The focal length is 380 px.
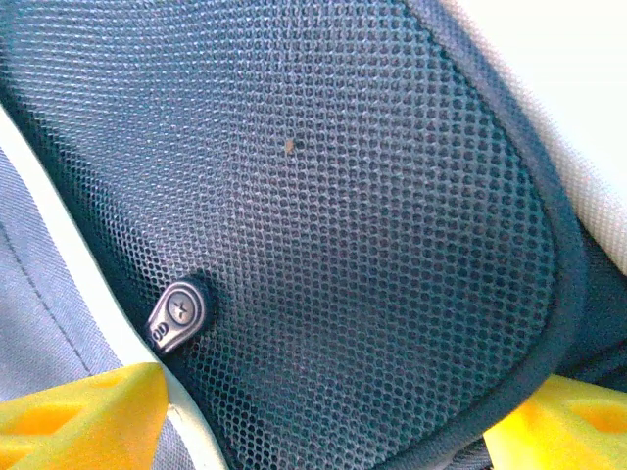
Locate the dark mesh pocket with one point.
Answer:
(323, 196)

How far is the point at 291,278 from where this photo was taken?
8.9 centimetres

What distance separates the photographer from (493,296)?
0.244 feet

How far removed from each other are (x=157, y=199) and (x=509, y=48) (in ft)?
0.29

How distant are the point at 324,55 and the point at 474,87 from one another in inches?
1.25

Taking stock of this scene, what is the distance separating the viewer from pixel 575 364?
8.1 centimetres

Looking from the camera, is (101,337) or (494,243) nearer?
(494,243)

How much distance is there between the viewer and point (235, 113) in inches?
3.61

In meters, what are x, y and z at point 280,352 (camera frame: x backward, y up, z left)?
(-0.093, -0.028, 0.008)

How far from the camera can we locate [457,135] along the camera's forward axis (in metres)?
0.07

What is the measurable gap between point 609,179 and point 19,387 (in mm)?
191

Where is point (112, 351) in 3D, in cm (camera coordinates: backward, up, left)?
(-10.8, -3.2, 5.8)

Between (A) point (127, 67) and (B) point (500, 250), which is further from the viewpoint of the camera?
(A) point (127, 67)

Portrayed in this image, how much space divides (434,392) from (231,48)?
0.09 m

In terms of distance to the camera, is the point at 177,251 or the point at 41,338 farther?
the point at 41,338

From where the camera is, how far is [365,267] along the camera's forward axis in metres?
0.08

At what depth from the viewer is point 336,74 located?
82mm

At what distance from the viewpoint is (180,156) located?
0.325 feet
